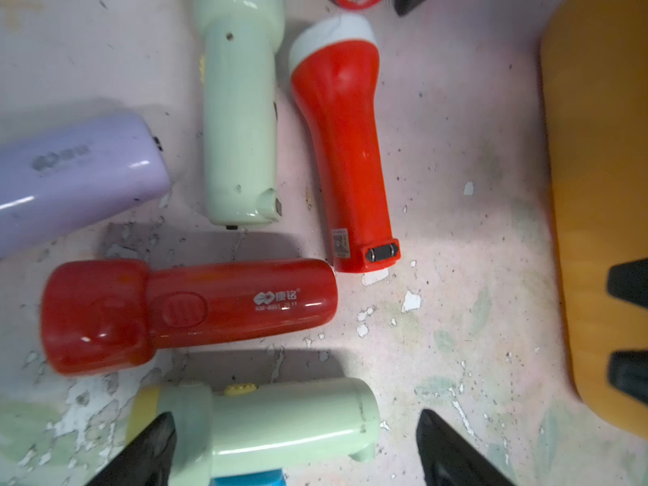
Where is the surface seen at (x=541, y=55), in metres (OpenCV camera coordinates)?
(0.174, -0.141, 0.251)

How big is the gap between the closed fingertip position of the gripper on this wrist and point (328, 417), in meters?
0.048

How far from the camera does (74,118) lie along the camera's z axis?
0.421 ft

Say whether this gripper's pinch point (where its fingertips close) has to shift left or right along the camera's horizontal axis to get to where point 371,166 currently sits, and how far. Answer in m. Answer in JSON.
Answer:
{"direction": "right", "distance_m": 0.034}

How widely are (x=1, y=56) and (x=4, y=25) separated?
0.014m

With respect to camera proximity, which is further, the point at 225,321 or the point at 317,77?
the point at 317,77

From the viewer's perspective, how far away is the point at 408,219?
19.9cm

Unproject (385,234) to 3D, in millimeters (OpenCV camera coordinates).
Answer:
(32, -3, 149)

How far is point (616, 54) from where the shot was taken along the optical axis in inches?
7.91

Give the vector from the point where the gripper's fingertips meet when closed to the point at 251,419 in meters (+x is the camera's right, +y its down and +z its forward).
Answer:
(-0.023, 0.018, 0.025)

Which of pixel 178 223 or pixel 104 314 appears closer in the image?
pixel 104 314

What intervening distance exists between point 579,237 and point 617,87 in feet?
0.303

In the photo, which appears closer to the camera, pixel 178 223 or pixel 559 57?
pixel 178 223

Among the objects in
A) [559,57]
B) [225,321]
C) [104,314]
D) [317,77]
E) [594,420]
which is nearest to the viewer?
[104,314]

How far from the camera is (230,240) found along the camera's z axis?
0.152 m

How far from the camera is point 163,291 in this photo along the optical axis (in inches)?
4.11

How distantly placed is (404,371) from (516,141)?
194 millimetres

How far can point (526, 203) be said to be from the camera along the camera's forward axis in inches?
9.55

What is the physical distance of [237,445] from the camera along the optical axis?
11.3cm

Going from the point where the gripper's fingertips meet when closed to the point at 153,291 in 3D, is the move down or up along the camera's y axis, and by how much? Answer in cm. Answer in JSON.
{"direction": "up", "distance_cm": 3.7}

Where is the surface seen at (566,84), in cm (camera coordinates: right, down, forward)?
(17.6, -10.8, 22.9)

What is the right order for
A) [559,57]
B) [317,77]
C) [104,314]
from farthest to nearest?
[559,57] → [317,77] → [104,314]

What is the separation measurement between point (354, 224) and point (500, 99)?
181mm

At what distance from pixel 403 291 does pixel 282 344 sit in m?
0.090

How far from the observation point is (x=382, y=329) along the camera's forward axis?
185 mm

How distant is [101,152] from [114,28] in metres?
0.084

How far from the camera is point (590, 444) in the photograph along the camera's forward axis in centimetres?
25.5
